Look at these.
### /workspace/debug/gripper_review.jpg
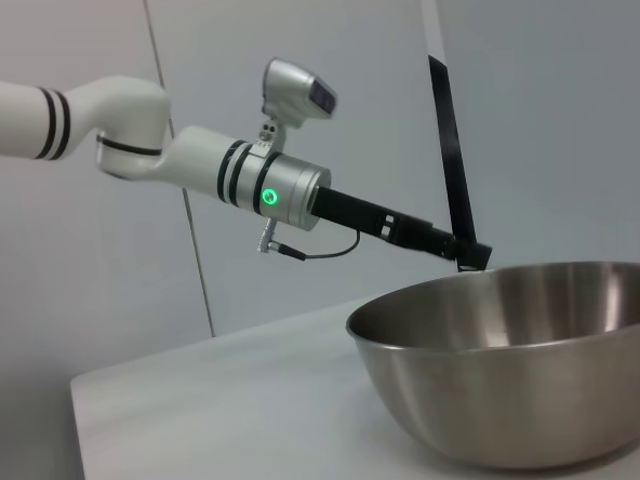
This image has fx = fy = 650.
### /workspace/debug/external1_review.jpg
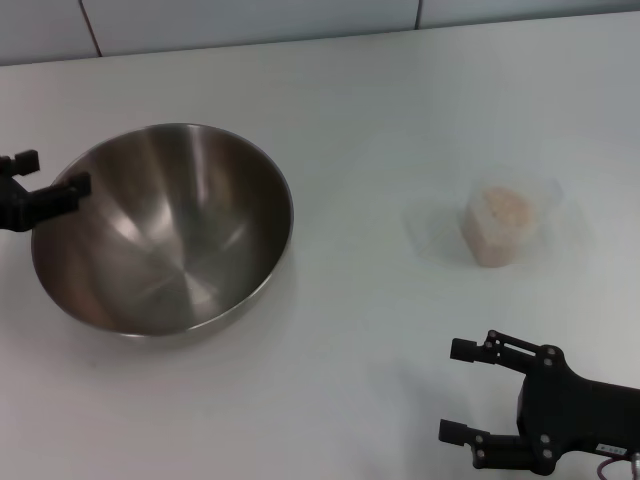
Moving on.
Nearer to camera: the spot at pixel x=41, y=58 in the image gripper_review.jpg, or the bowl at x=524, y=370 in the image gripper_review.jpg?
The bowl at x=524, y=370 in the image gripper_review.jpg.
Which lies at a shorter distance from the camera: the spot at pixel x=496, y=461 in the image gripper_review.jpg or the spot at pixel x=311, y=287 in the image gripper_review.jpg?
The spot at pixel x=496, y=461 in the image gripper_review.jpg.
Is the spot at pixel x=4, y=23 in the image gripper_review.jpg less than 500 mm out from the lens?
No.
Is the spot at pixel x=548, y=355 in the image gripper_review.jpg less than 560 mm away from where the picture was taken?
Yes.
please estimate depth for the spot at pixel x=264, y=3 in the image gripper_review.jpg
847 mm.
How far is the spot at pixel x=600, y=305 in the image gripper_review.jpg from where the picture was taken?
494 mm.
